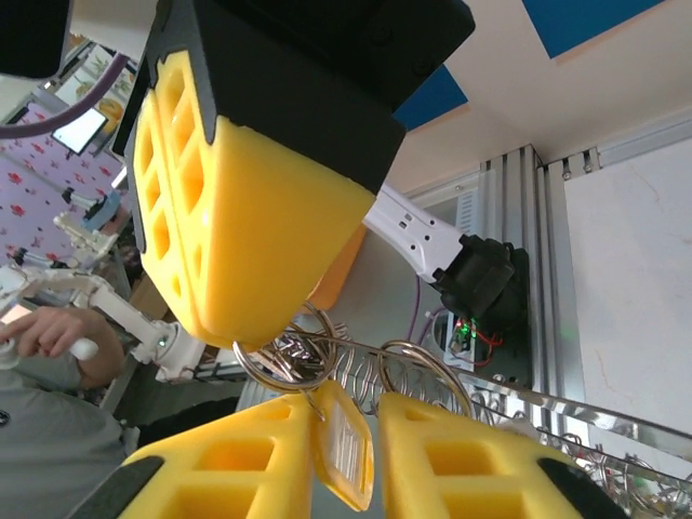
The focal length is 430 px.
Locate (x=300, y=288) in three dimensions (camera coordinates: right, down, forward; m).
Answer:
(-0.008, 0.005, 0.081)

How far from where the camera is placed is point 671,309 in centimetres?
43.1

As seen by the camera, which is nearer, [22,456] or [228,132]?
[228,132]

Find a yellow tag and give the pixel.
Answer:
[344, 443]

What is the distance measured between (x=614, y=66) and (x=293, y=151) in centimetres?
66.1

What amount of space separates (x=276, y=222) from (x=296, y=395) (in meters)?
0.036

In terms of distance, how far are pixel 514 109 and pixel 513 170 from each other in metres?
0.096

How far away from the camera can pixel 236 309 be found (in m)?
0.077

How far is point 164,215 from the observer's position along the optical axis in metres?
0.095

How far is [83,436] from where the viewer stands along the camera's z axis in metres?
0.813

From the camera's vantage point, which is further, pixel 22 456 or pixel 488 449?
pixel 22 456

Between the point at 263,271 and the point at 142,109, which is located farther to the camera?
the point at 142,109

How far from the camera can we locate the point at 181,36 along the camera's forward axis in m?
0.087

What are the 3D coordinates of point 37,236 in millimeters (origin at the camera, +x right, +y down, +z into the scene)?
(-2375, -180, 3260)

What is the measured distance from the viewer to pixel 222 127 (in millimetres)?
71

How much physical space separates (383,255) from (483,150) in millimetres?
254

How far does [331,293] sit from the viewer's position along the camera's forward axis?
0.801 metres

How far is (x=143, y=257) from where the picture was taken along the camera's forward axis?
0.102m
